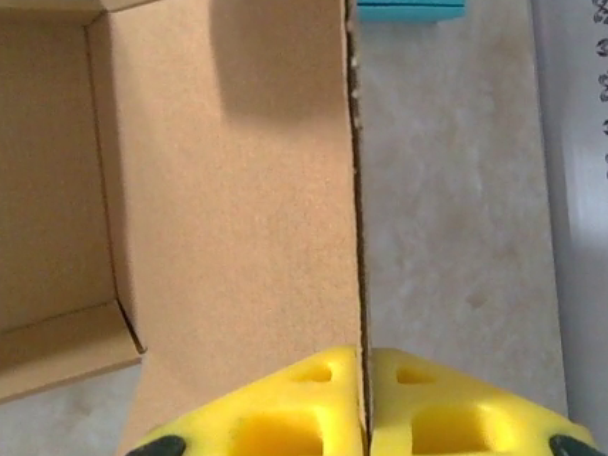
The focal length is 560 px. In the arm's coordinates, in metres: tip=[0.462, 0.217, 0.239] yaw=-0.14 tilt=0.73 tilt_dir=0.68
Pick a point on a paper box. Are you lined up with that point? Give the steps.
Paper box: at (230, 176)
Where the gripper would land, going straight down: (188, 289)
Error right in the picture: about 0.001 m
Error up in the picture: about 0.036 m
Picture right, in the arm's axes = (cos(yaw), sin(yaw)) = (cos(-0.14), sin(-0.14)) = (0.990, -0.140)
Picture up, in the arm's axes = (-sin(yaw), cos(yaw)) = (0.140, 0.990)
Move = error right * picture right + error up * picture up = 0.001 * (0.990, -0.140) + 0.036 * (0.140, 0.990) = (0.006, 0.035) m
Target = tip + move = (0.462, 0.217) + (0.006, 0.035) = (0.468, 0.252) m
Length of the move = sqrt(0.006^2 + 0.035^2) = 0.036 m
Lined up (within 0.02 m)? 0.036 >= 0.02, so no
